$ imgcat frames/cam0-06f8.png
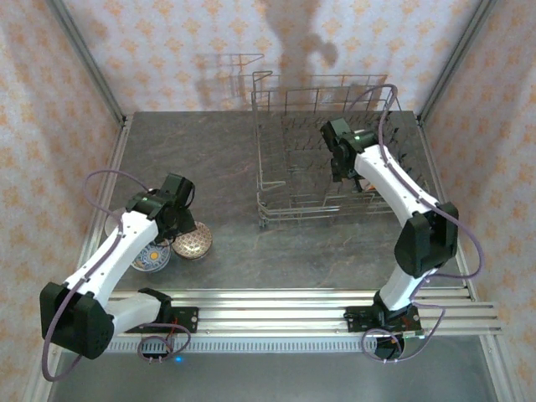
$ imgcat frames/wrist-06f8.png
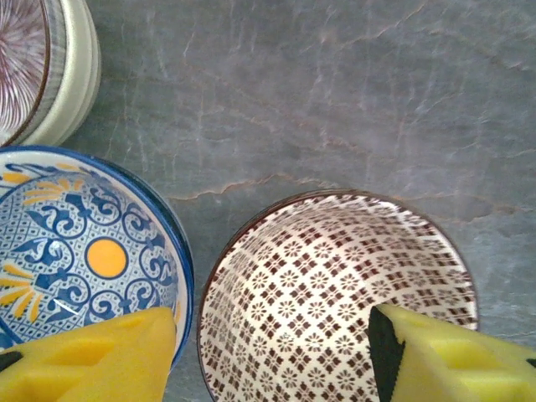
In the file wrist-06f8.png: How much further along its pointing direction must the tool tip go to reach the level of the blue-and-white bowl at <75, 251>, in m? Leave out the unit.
0.081
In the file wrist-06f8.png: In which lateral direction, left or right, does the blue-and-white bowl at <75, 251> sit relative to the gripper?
left
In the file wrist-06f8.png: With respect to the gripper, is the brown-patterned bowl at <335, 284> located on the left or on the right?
right
